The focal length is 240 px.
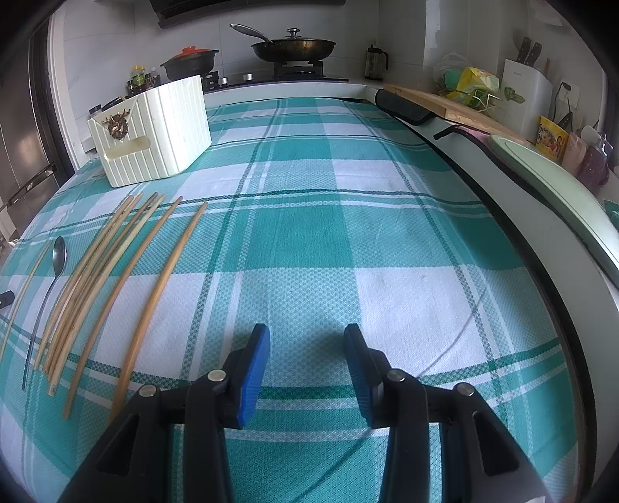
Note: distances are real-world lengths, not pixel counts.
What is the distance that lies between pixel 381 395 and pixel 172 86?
34.3 centimetres

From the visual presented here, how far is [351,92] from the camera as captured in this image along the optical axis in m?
0.56

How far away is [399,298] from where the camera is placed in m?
0.14

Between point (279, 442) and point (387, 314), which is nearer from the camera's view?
point (279, 442)

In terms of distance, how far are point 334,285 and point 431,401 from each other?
94 millimetres

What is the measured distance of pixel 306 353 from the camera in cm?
12.0

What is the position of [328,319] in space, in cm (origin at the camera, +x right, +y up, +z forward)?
(1.3, -3.0, 13.3)

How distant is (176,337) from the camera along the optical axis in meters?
0.12

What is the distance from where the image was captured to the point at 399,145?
1.042 feet

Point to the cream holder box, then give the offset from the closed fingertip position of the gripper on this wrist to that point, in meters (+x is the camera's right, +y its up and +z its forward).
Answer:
(155,132), offset (-0.184, 0.202, 0.083)

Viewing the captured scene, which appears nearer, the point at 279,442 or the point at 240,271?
the point at 279,442

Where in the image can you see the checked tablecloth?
(329, 240)

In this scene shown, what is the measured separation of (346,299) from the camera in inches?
5.55

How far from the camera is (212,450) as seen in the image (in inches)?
1.71

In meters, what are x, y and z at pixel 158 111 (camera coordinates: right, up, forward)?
(-0.173, 0.184, 0.195)

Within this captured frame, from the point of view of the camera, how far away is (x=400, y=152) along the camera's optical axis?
0.30 metres

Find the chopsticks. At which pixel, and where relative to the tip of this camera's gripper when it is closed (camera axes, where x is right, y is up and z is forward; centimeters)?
[105,267], offset (-18.5, 3.6, 3.1)

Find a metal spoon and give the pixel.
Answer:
[59,252]

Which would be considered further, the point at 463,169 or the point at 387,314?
the point at 463,169

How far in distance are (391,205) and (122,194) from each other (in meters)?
0.35

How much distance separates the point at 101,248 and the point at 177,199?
9.8 centimetres
